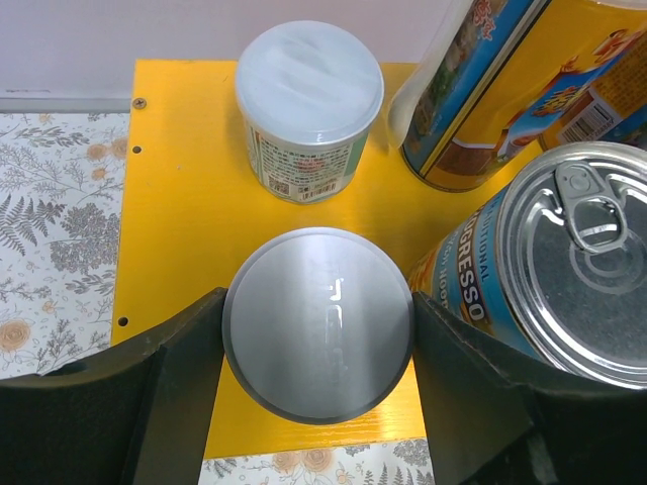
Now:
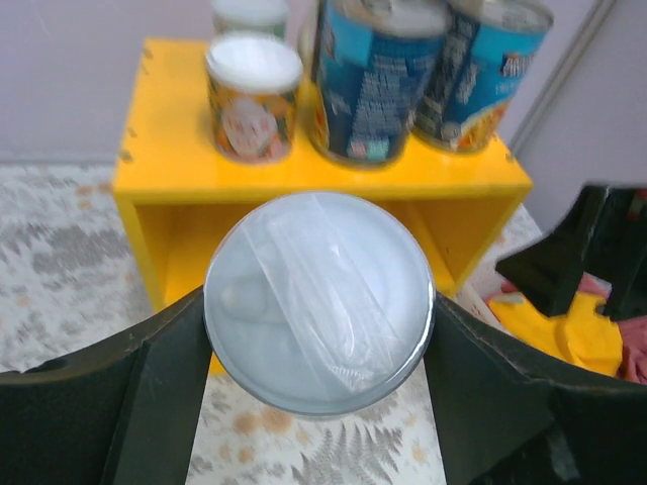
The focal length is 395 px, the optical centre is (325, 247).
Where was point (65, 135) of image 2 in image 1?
[62, 75]
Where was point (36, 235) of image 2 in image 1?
[50, 216]
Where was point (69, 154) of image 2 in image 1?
[72, 94]
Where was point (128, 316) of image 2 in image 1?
hidden
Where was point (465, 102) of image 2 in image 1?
out of view
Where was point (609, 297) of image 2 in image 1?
out of view
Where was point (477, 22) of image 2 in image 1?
out of view
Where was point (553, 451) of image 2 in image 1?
on the gripper
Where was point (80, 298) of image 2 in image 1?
[106, 303]
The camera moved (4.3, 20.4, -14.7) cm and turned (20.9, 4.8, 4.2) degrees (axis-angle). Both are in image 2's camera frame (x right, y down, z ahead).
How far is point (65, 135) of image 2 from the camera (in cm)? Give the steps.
In image 1: (62, 75)
Lens distortion: small
Corrected for the turn = (62, 75) rotated by (-20.9, -4.8, -4.2) degrees = (28, 243)
Disparity in y = 243 − 135 = 108 px
Pixels from centre = 243 − 247 = -4 px
Depth = (focal length × move down − pixels from centre × move ahead) ÷ disparity = (395 × 20.4 − (-4) × (-14.7)) ÷ 108 = (8058 − 58.8) ÷ 108 = 7999.2 ÷ 108 = 74.1 cm
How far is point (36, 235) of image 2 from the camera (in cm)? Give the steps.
In image 1: (50, 216)
Lens distortion: small
Corrected for the turn = (50, 216) rotated by (-20.9, -4.8, -4.2) degrees = (-15, 391)
Disparity in y = 391 − 235 = 156 px
Pixels from centre = 391 − 247 = 144 px
Depth = (focal length × move down − pixels from centre × move ahead) ÷ disparity = (395 × 20.4 − 144 × (-14.7)) ÷ 156 = (8058 − (-2116.8)) ÷ 156 = 10174.8 ÷ 156 = 65.2 cm
